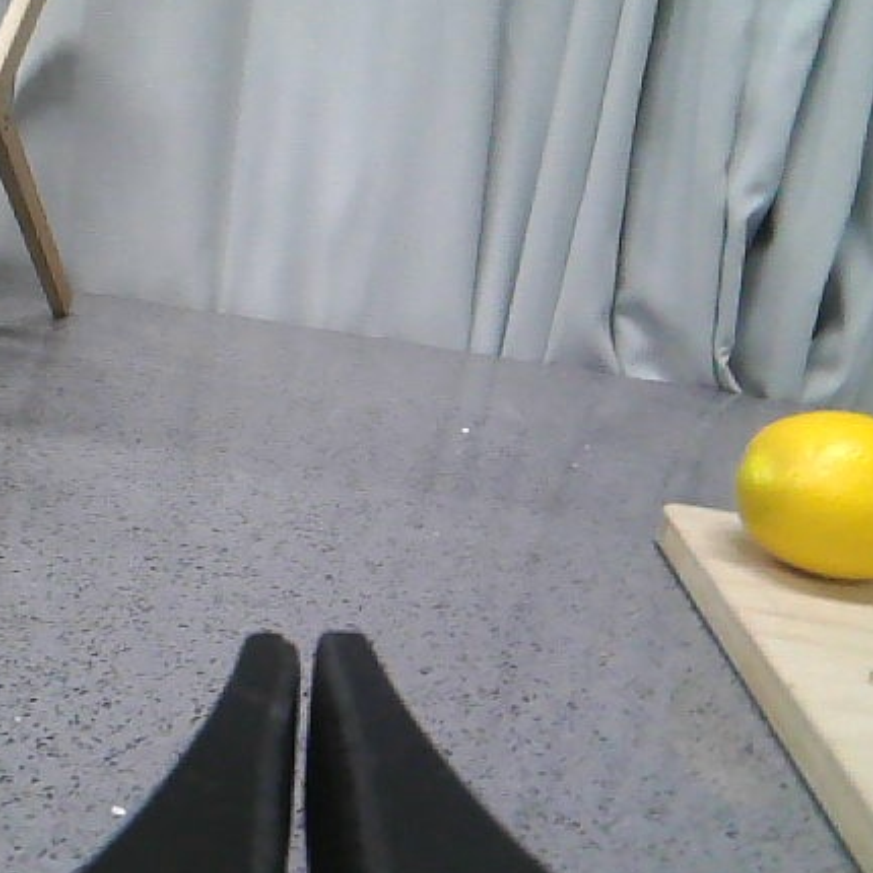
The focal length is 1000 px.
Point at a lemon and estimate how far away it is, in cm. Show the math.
Location: (845, 496)
Edge pixels: (846, 413), (846, 577)
Span in the image = 577 − 413 = 164 px
Physical span ≈ 6.2 cm
Depth = focal length × physical span / span in the image = 1000 × 6.2 / 164 = 37.8 cm
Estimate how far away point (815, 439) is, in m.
0.376
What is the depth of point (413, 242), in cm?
74.3
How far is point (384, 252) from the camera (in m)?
0.748
